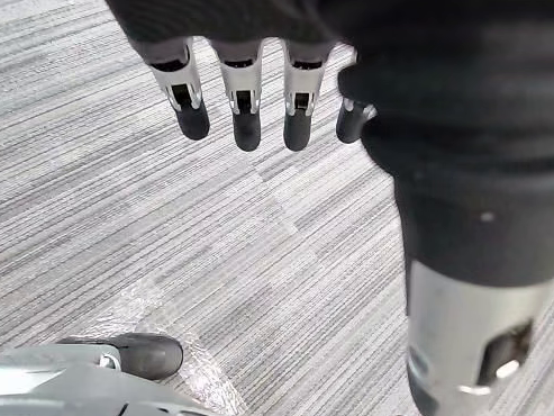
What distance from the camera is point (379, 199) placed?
0.73 m

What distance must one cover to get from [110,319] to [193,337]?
133mm

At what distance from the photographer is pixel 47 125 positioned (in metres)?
0.60

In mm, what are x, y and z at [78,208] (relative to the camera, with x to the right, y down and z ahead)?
(-330, 1, 572)

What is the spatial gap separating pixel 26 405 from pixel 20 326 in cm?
38.0

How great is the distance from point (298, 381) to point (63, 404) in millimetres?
429

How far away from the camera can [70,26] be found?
0.67 meters

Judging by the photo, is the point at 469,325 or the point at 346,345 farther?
the point at 346,345

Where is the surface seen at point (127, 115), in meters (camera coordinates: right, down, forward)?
(-0.275, -0.170, 0.643)

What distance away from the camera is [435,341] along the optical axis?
74mm

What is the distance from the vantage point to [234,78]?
0.16 meters

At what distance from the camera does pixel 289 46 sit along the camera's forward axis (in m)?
0.12

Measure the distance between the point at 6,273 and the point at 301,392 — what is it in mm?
504

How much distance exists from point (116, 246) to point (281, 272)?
28.5 centimetres

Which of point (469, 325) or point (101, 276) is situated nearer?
point (469, 325)

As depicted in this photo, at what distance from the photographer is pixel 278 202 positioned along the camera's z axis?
2.166 ft

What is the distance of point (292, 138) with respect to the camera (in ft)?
0.67

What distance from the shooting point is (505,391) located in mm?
686

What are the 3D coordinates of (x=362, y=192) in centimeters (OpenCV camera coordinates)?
(18.4, -3.2, 72.6)

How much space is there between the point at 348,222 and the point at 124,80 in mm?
516

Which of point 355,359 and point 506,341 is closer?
point 506,341
